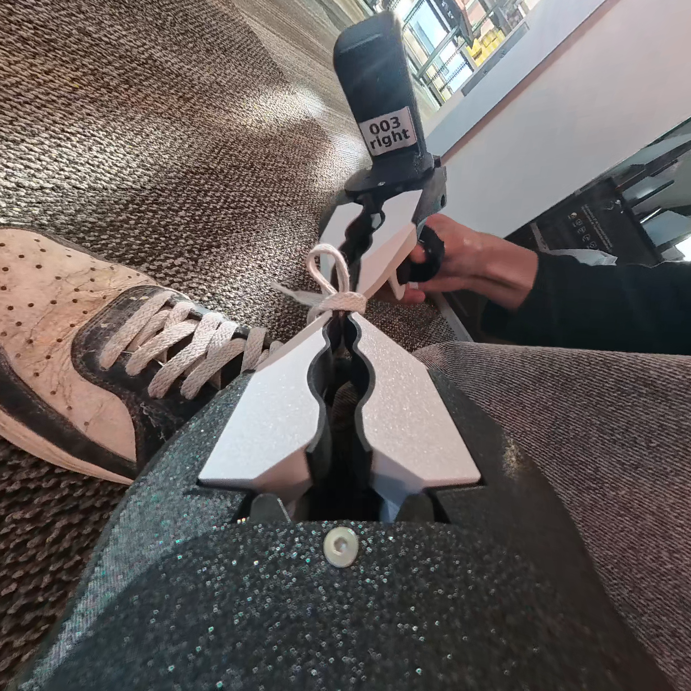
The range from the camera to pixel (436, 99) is 3296 millimeters.
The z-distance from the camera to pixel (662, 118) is 357 millimeters.
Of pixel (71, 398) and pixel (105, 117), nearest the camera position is pixel (71, 398).
